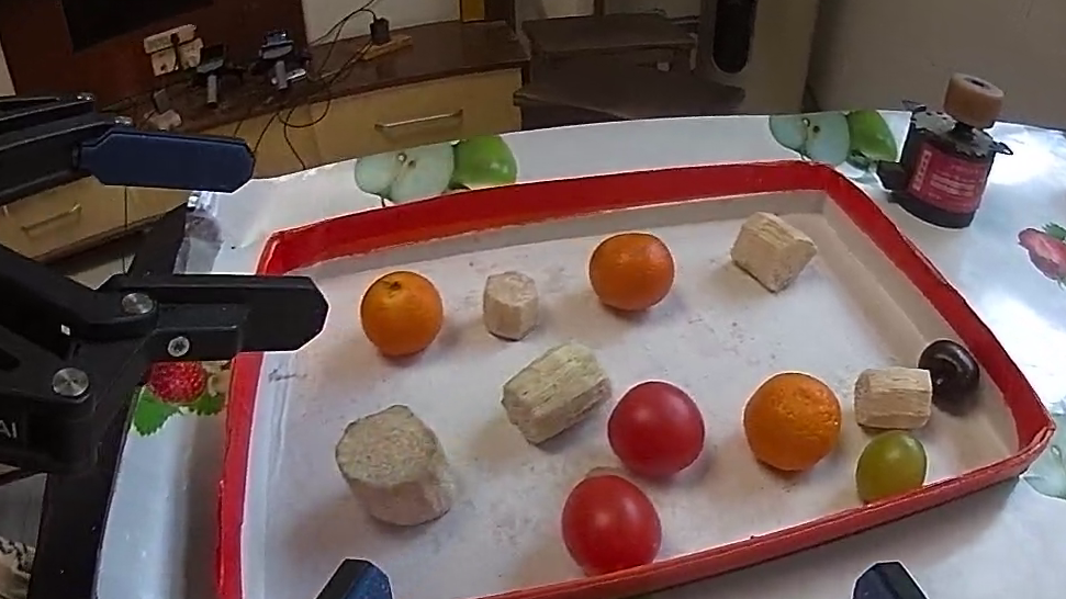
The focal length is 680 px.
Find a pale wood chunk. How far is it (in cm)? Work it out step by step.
Position in the image: (390, 460)
Edge pixels: (369, 416), (422, 522)
Size in the image = √((422 − 369)² + (522 − 416)²) = 119 px
True size ≈ 3.9 cm
Distance from the camera = focal length × true size ÷ size in the image = 680 × 3.9 ÷ 119 = 22.3 cm
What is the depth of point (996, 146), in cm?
33.8
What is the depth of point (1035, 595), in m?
0.20
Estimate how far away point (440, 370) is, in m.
0.27
